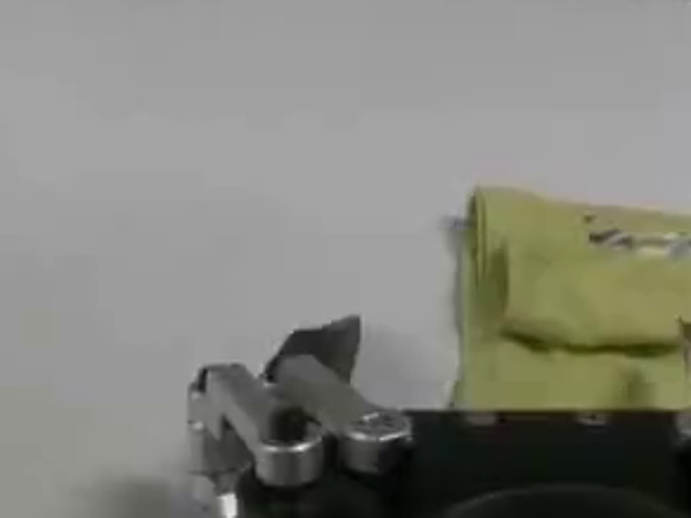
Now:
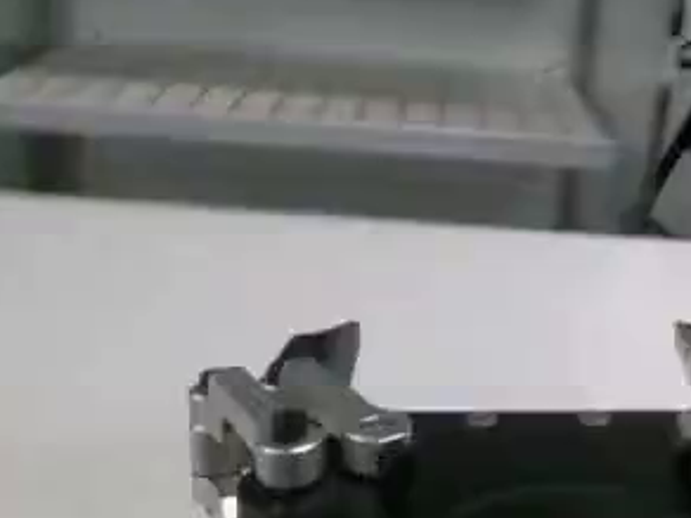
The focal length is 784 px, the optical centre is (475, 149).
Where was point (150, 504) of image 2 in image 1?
[330, 131]
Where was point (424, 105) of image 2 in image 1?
out of view
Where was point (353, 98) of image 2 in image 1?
out of view
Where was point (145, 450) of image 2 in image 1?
[320, 92]
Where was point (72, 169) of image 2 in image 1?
out of view
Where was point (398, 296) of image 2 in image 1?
[554, 23]
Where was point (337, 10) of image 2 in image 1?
out of view
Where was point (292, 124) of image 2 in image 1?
out of view
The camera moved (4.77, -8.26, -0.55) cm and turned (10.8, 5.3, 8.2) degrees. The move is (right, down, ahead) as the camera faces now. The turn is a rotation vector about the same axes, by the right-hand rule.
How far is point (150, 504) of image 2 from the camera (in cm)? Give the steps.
Match in image 1: (330, 131)
Lens distortion: small
With the camera's turn undone = (330, 131) rotated by (-10.8, -5.3, -8.2) degrees = (260, 308)
Shift in y = 308 - 504 = -196 px
Pixels from centre = 308 - 149 = 159 px
Depth = (focal length * move down - pixels from centre * move ahead) / shift = (784 * (-8.26) - 159 * (-0.55)) / (-196) = (-6475.84 - (-87.45)) / (-196) = -6388.39 / (-196) = 32.6 cm
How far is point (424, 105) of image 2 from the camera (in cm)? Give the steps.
Match in image 1: out of view, so can't triangulate
Estimated depth ≈ 118.1 cm
